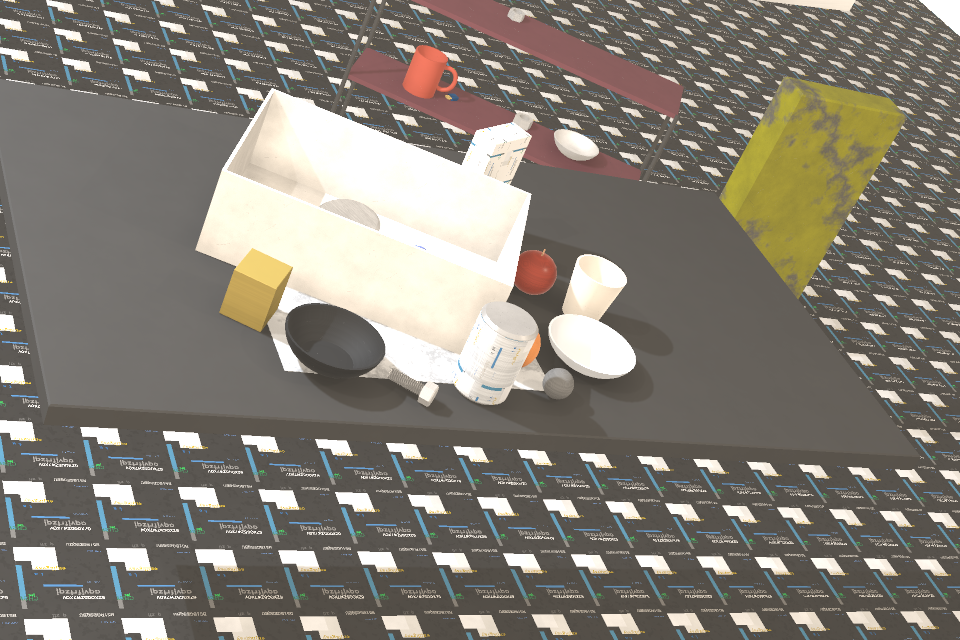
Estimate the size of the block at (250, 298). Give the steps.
True span ≈ 8.5 cm
Endpoints: (240, 322), (270, 257)
Span in pixels = √((270 - 240)² + (322 - 257)²) = 72 px
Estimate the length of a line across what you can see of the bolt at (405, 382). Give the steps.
True span ≈ 6.2 cm
Endpoints: (388, 374), (434, 396)
Span in pixels = √((434 - 388)² + (396 - 374)²) = 51 px
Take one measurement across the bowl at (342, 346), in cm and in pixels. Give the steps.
True span ≈ 12.0 cm
Endpoints: (286, 318), (377, 363)
Span in pixels = √((377 - 286)² + (363 - 318)²) = 102 px
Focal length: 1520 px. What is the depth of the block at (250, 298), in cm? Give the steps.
Distance from the camera = focal length × true span / span in pixels = 1520 × 8.5 / 72 = 179.4 cm
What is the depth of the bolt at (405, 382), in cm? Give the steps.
Distance from the camera = focal length × true span / span in pixels = 1520 × 6.2 / 51 = 184.8 cm
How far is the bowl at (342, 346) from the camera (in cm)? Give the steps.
Distance from the camera = focal length × true span / span in pixels = 1520 × 12.0 / 102 = 178.8 cm
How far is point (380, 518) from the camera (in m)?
2.882
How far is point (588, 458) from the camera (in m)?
3.296
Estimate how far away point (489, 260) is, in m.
2.136
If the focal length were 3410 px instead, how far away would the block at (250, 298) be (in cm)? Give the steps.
Distance from the camera = focal length × true span / span in pixels = 3410 × 8.5 / 72 = 402.6 cm
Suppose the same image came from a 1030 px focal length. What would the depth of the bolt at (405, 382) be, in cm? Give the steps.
Distance from the camera = focal length × true span / span in pixels = 1030 × 6.2 / 51 = 125.2 cm
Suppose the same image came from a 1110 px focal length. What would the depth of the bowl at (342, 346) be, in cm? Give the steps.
Distance from the camera = focal length × true span / span in pixels = 1110 × 12.0 / 102 = 130.6 cm
